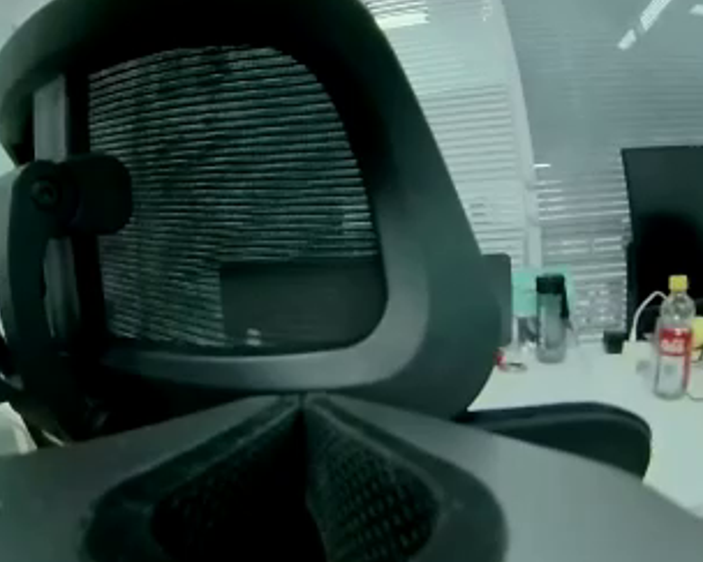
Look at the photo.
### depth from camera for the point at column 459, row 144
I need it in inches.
35.1 in

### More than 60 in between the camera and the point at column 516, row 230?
no

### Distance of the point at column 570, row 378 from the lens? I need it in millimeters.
694 mm

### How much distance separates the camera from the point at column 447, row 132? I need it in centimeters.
89.2 cm

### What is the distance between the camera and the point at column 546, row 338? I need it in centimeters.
79.9 cm

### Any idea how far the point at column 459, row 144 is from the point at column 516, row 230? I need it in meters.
0.275 m

